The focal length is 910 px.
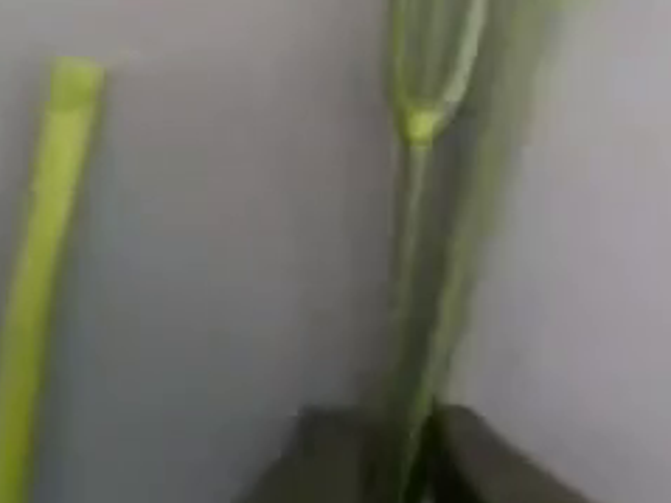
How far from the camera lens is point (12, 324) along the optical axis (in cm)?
9.0

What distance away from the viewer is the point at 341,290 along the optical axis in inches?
3.87

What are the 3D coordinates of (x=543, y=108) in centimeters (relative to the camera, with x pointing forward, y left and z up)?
(10.0, -2.2, 1.5)

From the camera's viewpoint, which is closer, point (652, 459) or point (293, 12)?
point (293, 12)

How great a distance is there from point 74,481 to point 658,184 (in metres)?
0.07

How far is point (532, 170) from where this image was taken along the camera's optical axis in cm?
10.1

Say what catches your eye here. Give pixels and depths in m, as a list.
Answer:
- green stem (394, 394): 0.101 m

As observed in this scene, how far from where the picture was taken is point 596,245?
10.4 cm

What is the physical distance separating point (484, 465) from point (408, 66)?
41 mm

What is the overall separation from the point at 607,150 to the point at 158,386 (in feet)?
0.18

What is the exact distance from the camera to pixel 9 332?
0.297 ft

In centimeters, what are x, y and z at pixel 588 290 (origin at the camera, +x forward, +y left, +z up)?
(10.5, -2.9, -0.5)

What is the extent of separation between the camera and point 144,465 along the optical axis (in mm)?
97

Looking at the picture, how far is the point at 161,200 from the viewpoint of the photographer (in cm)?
9.2

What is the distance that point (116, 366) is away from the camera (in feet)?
0.31
